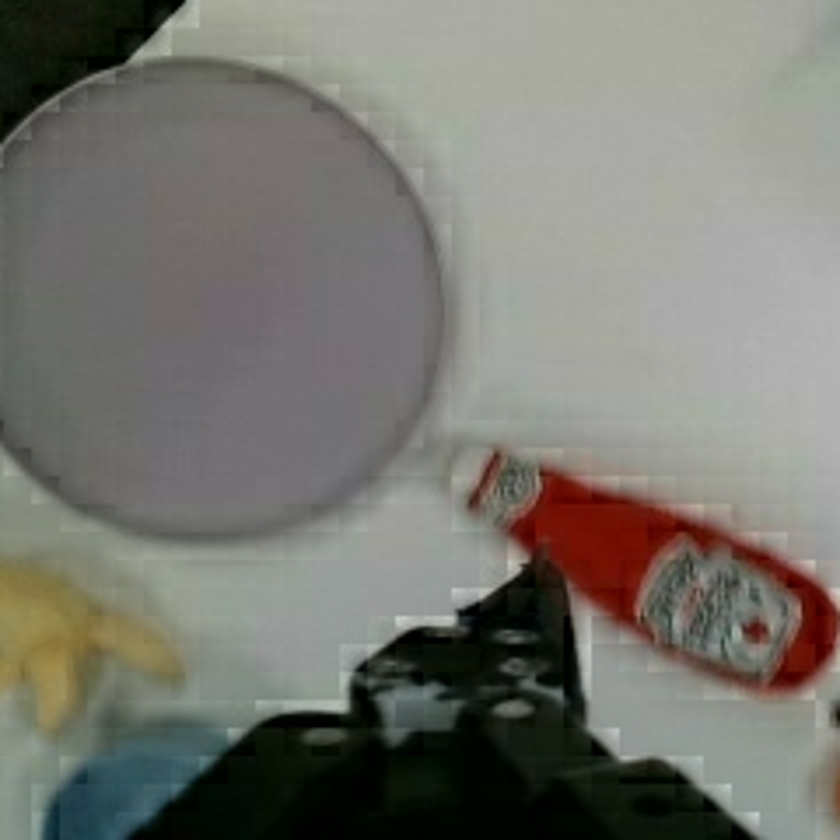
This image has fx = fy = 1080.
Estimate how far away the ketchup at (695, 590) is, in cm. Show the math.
Actual size ≈ 18.2 cm
Edge pixels: (482, 484), (826, 656)
Size in the image = √((826 - 482)² + (656 - 484)²) = 385 px
Distance = focal length × actual size / size in the image = 1080 × 18.2 / 385 = 51.1 cm
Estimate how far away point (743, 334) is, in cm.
55.5
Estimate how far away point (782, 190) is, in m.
0.561
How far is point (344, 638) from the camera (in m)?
0.532
